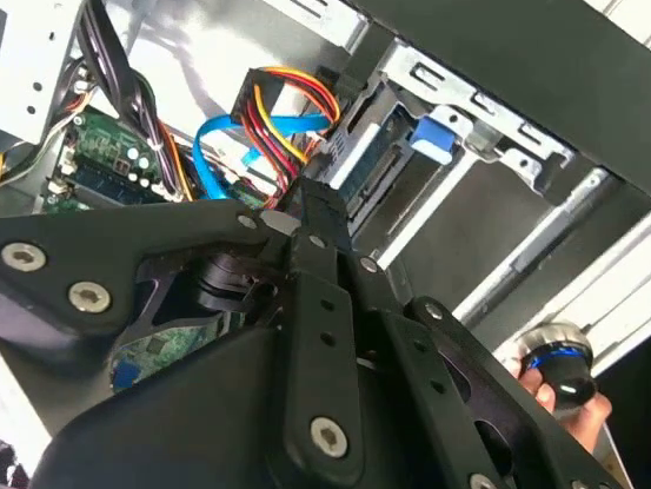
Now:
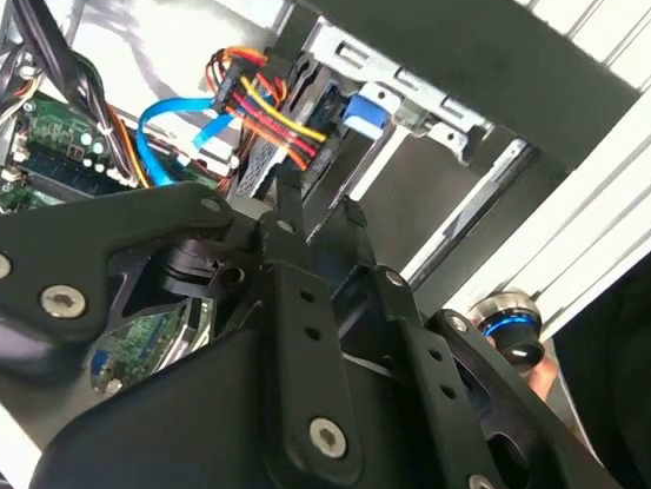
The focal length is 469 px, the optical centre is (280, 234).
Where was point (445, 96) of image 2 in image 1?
[523, 121]
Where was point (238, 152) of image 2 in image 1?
[288, 172]
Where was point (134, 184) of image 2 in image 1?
[178, 199]
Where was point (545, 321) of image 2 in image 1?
[597, 355]
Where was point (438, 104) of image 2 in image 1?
[515, 129]
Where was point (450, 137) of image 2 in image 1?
[523, 164]
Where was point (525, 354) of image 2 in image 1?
[574, 390]
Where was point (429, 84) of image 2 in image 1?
[507, 108]
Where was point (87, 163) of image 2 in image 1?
[133, 177]
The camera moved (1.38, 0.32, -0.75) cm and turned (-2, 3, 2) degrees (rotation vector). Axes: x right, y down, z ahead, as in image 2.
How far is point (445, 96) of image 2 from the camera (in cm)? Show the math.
In image 1: (523, 121)
Lens distortion: small
Without the rotation = (523, 121) rotated by (2, -3, -2) degrees = (490, 99)
Shift in x = 490 - 445 = 45 px
Pixels from centre = 490 - 280 = 210 px
Depth = (focal length × move right - pixels from centre × move ahead) / shift = (469 × 1.38 - 210 × (-0.75)) / 45 = (647.22 - (-157.5)) / 45 = 804.72 / 45 = 17.9 cm
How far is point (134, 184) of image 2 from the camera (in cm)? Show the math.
In image 1: (178, 199)
Lens distortion: small
Without the rotation = (178, 199) rotated by (2, -3, -2) degrees = (150, 186)
Shift in x = 150 - 134 = 16 px
Pixels from centre = 150 - 280 = -130 px
Depth = (focal length × move right - pixels from centre × move ahead) / shift = (469 × 1.38 - (-130) × (-0.75)) / 16 = (647.22 - 97.5) / 16 = 549.72 / 16 = 34.4 cm
